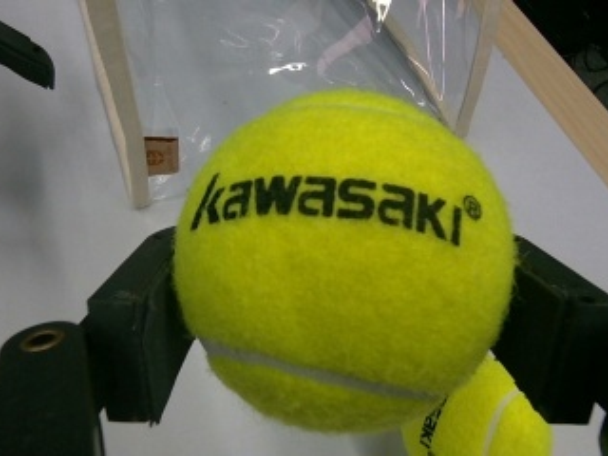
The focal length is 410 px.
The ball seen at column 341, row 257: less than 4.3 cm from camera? no
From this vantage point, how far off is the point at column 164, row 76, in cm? 30.7
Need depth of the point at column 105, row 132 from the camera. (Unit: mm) 276
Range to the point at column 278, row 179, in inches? 2.5
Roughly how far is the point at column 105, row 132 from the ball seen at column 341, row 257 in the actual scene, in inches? 10.5
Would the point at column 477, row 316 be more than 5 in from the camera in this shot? no
